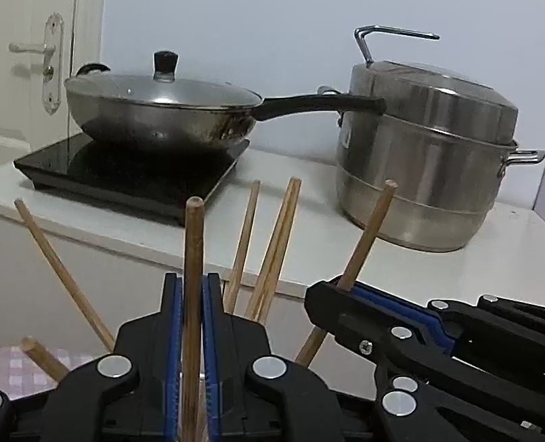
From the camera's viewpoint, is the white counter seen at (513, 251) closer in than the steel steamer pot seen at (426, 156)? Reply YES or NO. NO
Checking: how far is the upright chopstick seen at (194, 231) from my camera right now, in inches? Estimated at 4 inches.
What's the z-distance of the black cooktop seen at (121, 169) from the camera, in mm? Roughly 548 millimetres from the viewpoint.
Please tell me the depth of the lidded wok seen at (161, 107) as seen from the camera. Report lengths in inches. Its depth is about 20 inches.
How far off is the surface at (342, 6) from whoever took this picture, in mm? About 759 millimetres.
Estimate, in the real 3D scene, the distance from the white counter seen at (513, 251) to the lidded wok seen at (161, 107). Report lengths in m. It comes to 0.61 metres.
